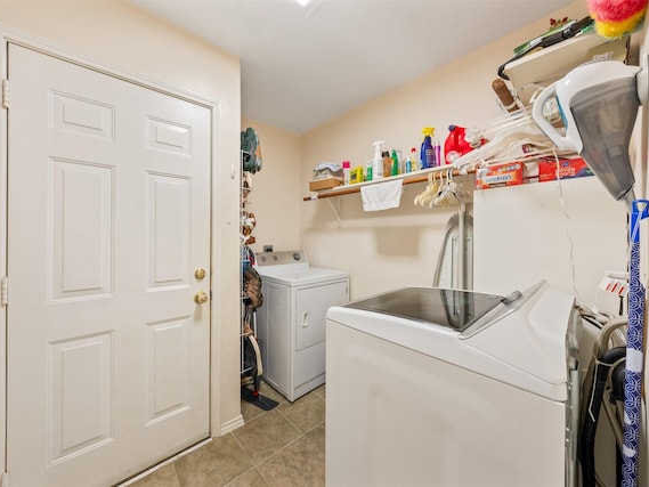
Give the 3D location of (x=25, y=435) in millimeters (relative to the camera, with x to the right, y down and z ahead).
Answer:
(-1331, 852, 1128)

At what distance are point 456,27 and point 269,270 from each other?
2259mm

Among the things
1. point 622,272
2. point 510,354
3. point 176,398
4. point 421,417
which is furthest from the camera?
point 176,398

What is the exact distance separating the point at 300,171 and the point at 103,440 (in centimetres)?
277

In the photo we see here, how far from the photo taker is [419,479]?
2.52 feet

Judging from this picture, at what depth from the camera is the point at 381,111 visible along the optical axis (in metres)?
2.41

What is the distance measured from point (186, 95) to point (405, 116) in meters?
1.65

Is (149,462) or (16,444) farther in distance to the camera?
(149,462)

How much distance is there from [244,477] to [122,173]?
1.75 metres

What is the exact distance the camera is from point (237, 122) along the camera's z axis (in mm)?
1820

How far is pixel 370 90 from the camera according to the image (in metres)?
2.32

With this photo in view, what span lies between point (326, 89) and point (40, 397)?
264 cm

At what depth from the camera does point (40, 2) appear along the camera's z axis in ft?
3.75

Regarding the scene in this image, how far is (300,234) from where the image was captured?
315 cm

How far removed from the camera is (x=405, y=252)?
2.25 m

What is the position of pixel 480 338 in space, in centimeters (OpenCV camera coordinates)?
(39, 24, 70)

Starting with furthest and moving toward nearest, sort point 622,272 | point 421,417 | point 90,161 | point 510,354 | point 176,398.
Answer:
point 176,398 > point 90,161 > point 622,272 > point 421,417 > point 510,354

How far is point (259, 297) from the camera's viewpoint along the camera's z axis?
83.3 inches

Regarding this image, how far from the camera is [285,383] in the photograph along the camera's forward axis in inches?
85.3

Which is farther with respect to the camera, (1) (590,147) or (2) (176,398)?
(2) (176,398)

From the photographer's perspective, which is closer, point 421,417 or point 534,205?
point 421,417

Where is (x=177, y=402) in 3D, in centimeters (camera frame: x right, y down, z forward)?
(-88, 95, 156)

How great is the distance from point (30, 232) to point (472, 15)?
2.52 meters
